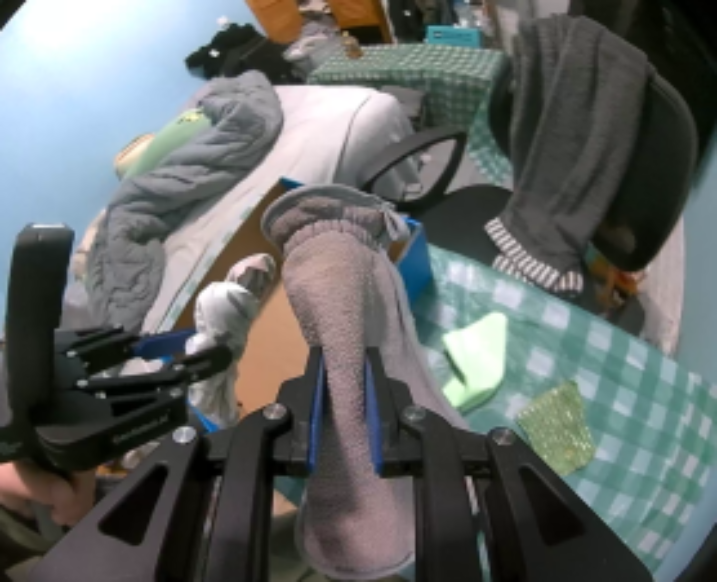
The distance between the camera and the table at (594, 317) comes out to 28 centimeters.
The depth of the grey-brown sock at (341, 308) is 12 centimeters.
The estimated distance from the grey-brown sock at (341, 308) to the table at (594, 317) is 34 centimeters.
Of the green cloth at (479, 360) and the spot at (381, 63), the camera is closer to the green cloth at (479, 360).
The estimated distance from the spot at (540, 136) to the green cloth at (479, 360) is 44 centimeters.
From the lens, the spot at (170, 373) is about 13 centimeters away.
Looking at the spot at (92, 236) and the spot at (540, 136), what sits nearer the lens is the spot at (540, 136).
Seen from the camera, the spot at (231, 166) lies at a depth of 97 centimeters.
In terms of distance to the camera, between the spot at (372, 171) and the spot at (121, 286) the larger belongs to the spot at (121, 286).
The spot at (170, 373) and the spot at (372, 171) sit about 54 centimeters from each other.
